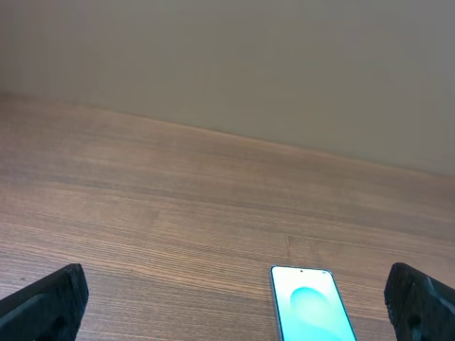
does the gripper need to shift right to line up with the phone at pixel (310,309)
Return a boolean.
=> True
